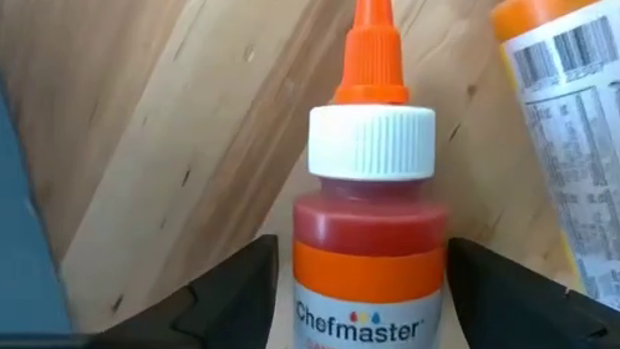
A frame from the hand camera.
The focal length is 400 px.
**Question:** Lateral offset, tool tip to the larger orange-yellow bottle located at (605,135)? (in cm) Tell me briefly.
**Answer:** Around 4.2 centimeters right.

